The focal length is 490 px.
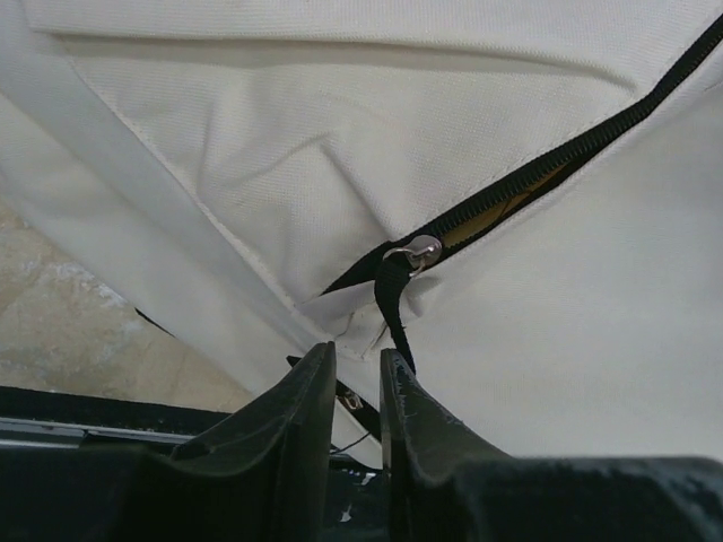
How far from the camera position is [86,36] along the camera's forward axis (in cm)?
15.7

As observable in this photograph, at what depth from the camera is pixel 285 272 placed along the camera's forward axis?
17.6cm

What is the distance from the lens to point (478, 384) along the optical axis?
204mm

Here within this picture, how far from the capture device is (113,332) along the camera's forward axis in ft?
0.867

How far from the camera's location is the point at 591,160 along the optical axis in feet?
0.513

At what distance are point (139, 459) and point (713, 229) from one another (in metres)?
0.231

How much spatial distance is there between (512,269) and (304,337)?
0.085 metres

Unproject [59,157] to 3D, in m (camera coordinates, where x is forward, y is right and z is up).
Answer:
(0.193, -0.117, 0.044)

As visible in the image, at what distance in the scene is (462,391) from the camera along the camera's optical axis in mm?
204

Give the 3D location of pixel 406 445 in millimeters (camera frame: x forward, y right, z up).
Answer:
(74, 7, -27)

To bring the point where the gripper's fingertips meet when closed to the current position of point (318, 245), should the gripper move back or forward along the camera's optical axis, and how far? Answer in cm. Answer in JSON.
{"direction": "forward", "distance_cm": 2.4}

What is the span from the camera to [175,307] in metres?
0.226

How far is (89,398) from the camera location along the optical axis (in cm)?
27.3

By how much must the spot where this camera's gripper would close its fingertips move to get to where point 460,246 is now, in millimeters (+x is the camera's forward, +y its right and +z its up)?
(21, 35, 34)

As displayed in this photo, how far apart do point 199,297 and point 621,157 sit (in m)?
0.182

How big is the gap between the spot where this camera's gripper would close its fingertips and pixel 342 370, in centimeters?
4.8

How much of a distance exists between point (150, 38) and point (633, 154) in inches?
6.80

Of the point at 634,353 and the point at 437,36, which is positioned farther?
the point at 634,353

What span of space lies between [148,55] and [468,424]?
0.184m

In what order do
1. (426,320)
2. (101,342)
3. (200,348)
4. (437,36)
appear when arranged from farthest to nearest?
1. (101,342)
2. (200,348)
3. (426,320)
4. (437,36)

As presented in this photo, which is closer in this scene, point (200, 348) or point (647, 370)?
point (647, 370)

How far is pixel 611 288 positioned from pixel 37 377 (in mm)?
289

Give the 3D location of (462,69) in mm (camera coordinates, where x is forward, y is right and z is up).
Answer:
(146, 31, 61)

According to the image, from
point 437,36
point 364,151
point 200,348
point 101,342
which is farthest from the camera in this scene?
point 101,342

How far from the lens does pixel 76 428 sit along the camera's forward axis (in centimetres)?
27.8

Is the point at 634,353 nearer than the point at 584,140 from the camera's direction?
No

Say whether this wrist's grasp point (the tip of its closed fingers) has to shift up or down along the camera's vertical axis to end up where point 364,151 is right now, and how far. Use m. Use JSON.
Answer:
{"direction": "up", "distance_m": 0.064}
